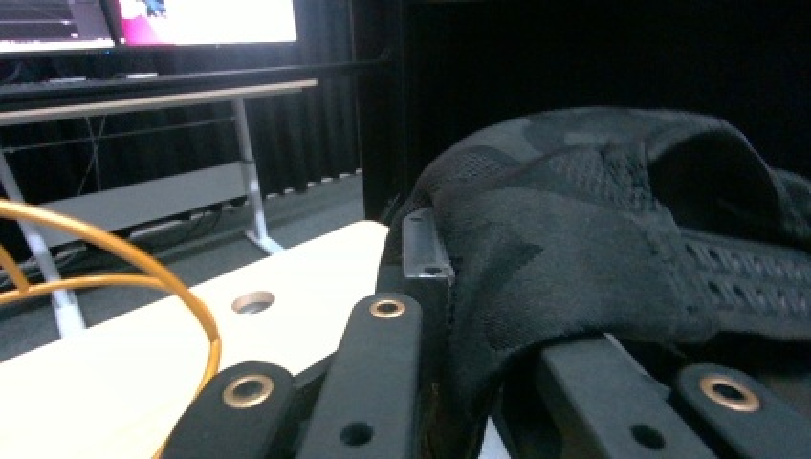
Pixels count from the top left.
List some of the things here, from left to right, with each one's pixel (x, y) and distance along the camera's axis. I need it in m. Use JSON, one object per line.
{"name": "standing desk", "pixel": [113, 389], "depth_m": 0.375}
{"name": "standing desk", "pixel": [121, 207], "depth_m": 1.515}
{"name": "computer monitor", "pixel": [140, 21], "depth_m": 1.348}
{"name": "black curtain", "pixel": [306, 136], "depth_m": 2.396}

